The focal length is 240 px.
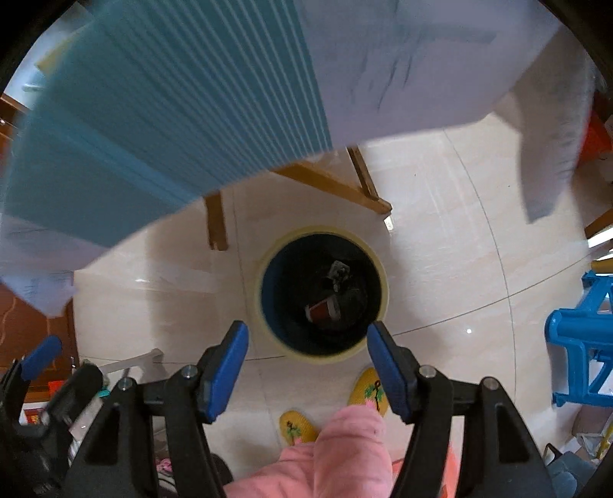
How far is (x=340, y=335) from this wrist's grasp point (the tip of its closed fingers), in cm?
41.8

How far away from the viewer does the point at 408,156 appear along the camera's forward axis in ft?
2.066

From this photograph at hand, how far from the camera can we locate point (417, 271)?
58.1cm

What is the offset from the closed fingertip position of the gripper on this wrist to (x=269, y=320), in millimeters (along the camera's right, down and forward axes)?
(-72, 69, 296)

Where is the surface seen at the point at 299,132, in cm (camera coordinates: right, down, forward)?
(-0.4, -7.0, 11.1)

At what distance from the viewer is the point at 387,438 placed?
50.6cm

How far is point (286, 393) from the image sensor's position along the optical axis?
61.6cm

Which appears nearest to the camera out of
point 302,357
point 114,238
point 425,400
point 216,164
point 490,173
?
point 425,400

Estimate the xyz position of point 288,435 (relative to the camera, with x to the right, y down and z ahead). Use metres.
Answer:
(-0.055, 0.498, 0.544)

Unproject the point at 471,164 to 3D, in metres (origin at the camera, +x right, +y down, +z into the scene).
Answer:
(0.533, -0.321, 0.574)

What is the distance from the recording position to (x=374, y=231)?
625mm

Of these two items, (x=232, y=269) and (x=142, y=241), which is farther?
(x=142, y=241)

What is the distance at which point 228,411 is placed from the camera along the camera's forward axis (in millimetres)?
651

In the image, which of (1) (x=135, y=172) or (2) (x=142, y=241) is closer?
(1) (x=135, y=172)

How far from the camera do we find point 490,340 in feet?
1.614

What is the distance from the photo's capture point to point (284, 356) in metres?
0.634

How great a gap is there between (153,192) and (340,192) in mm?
383

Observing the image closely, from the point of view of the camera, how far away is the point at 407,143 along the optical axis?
2.089 feet

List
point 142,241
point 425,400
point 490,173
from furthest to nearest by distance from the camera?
point 142,241, point 490,173, point 425,400

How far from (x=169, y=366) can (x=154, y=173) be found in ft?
2.939

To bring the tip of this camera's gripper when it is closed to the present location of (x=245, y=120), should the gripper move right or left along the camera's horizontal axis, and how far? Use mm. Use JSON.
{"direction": "left", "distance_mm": 30}

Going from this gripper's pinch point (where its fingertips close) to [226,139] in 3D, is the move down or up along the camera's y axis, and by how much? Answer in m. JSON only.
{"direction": "up", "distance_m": 0.100}

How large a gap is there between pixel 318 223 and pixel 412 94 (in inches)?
22.85

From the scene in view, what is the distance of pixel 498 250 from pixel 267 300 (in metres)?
0.656

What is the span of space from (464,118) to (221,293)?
74.4cm

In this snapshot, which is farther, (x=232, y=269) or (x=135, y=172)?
(x=232, y=269)

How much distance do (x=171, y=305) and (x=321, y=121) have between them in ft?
2.872
